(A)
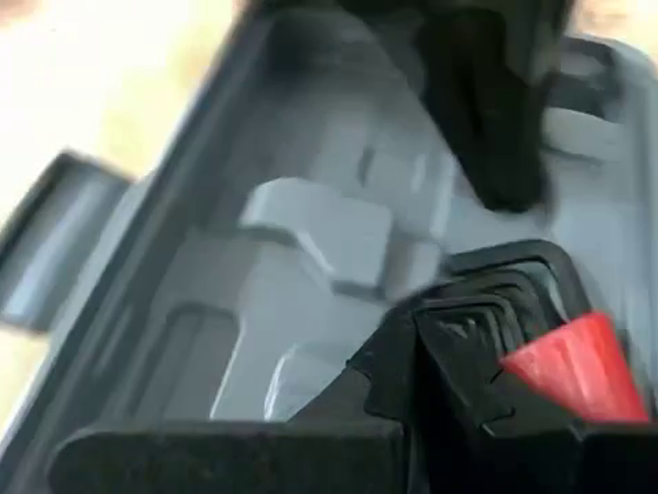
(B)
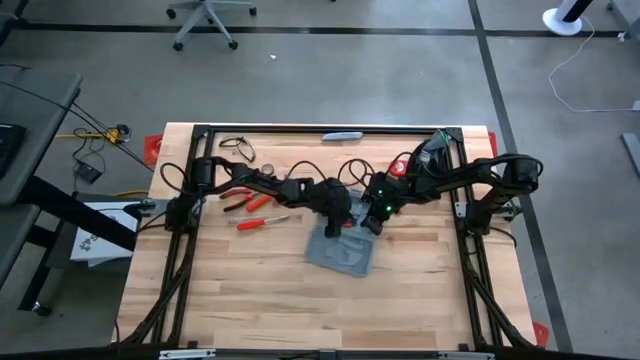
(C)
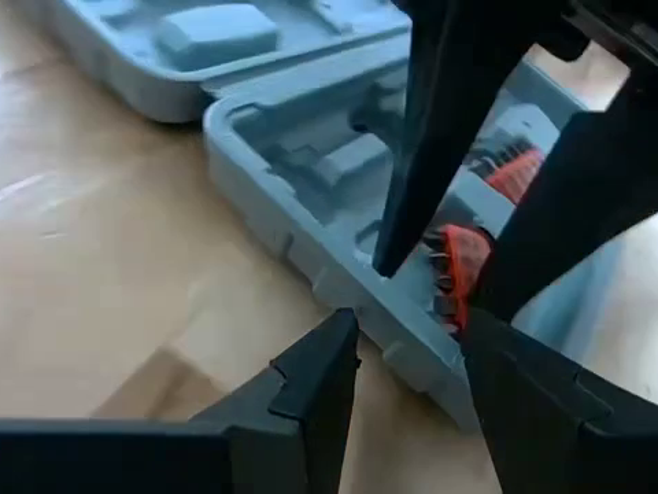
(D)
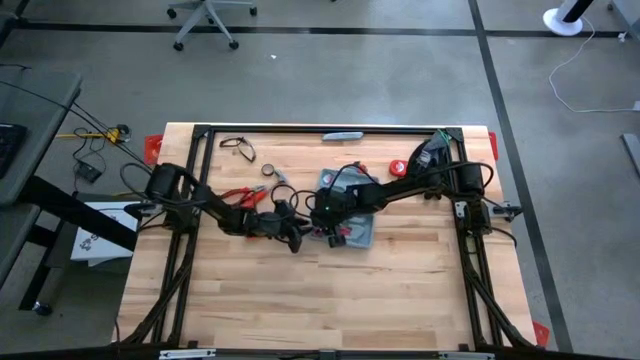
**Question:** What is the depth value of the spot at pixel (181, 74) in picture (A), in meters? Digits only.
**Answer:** 0.17

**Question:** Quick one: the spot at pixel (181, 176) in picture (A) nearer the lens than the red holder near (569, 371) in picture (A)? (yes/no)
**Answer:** No.

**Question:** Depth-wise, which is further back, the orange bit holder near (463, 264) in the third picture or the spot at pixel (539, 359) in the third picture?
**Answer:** orange bit holder near (463, 264) in the third picture

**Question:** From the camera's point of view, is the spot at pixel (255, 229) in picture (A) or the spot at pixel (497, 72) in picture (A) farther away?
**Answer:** spot at pixel (255, 229) in picture (A)

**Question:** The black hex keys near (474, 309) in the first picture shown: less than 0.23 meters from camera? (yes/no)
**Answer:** Yes.

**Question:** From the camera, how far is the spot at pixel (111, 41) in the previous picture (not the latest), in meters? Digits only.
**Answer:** 0.14

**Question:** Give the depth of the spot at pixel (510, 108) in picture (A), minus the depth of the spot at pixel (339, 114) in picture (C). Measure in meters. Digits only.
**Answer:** -0.07

